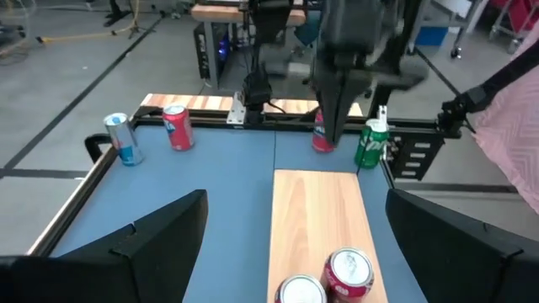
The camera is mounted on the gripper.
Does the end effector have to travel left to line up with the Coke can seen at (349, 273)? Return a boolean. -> False
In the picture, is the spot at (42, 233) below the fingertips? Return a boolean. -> True.
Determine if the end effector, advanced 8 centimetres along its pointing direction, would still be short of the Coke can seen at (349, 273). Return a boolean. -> True
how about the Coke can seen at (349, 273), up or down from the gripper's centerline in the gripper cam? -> Down.
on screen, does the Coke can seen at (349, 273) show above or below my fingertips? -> Below.
